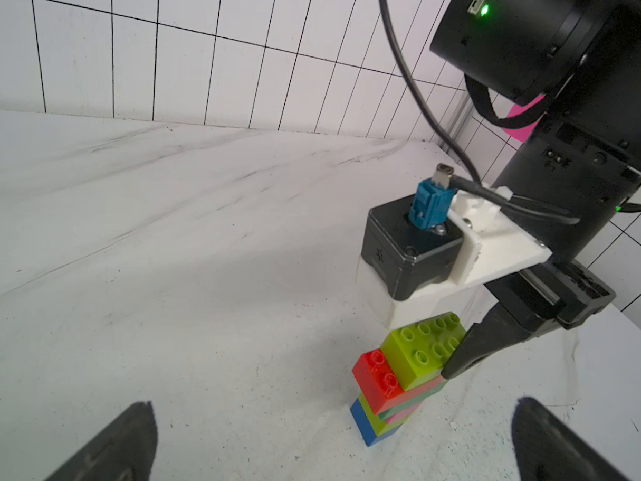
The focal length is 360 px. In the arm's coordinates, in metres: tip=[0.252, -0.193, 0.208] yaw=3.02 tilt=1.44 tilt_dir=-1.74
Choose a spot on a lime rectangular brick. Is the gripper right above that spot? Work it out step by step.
Lime rectangular brick: pixel (418, 346)
Spot straight below the gripper: below the picture
Error right in the picture ≈ 0.093 m
Error up in the picture ≈ 0.094 m
Picture right, in the arm's axes = (cos(yaw), sin(yaw)) = (cos(3.02), sin(3.02)) = (-0.993, 0.121)
Picture up, in the arm's axes = (-sin(yaw), cos(yaw)) = (-0.121, -0.993)
Move = error right * picture right + error up * picture up = 0.093 * (-0.993, 0.121) + 0.094 * (-0.121, -0.993) = (-0.104, -0.082) m
Goal = tip + move = (0.252, -0.193) + (-0.104, -0.082) = (0.148, -0.275) m
Distance to move = sqrt((-0.104)^2 + (-0.082)^2) = 0.132 m
Lined up (within 0.02 m)? 0.132 >= 0.02, so no
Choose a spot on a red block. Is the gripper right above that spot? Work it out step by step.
Red block: pixel (383, 392)
Spot straight below the gripper: below the picture
Error right in the picture ≈ 0.077 m
Error up in the picture ≈ 0.076 m
Picture right, in the arm's axes = (cos(yaw), sin(yaw)) = (cos(3.02), sin(3.02)) = (-0.993, 0.121)
Picture up, in the arm's axes = (-sin(yaw), cos(yaw)) = (-0.121, -0.993)
Move = error right * picture right + error up * picture up = 0.077 * (-0.993, 0.121) + 0.076 * (-0.121, -0.993) = (-0.086, -0.066) m
Goal = tip + move = (0.252, -0.193) + (-0.086, -0.066) = (0.166, -0.259) m
Distance to move = sqrt((-0.086)^2 + (-0.066)^2) = 0.108 m
Lined up (within 0.02 m)? 0.108 >= 0.02, so no
